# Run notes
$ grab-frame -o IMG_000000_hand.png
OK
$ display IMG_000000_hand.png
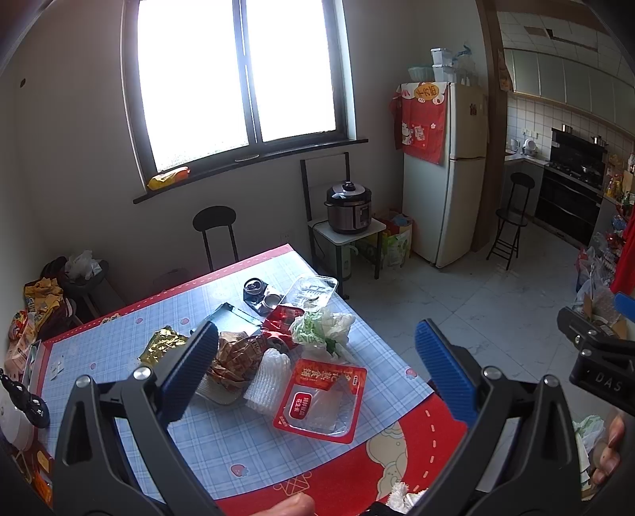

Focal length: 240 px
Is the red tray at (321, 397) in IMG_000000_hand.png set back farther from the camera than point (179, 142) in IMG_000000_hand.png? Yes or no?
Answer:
no
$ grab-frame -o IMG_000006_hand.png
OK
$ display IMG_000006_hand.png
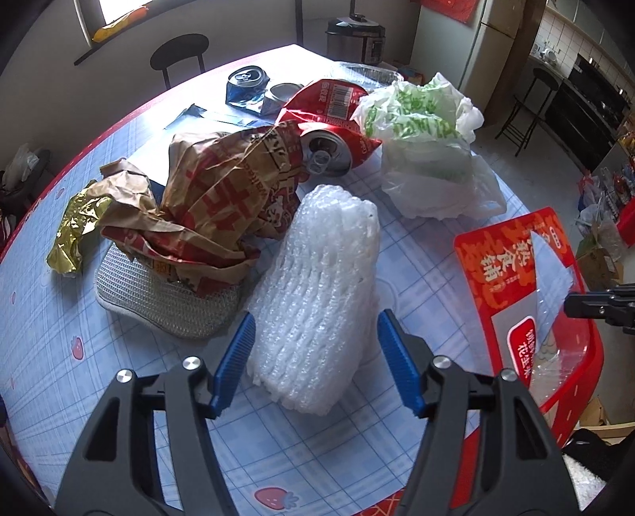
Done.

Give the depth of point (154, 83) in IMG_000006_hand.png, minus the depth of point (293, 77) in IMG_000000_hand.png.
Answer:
-0.65 m
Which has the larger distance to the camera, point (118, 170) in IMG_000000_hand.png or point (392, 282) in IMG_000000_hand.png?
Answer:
point (392, 282) in IMG_000000_hand.png
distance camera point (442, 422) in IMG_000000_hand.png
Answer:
0.30 m
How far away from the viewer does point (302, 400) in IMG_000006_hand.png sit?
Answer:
0.10 m
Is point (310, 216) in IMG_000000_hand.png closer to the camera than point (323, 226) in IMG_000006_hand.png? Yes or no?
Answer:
no
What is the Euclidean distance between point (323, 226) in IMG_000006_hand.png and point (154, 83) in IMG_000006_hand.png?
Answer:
1.14 m
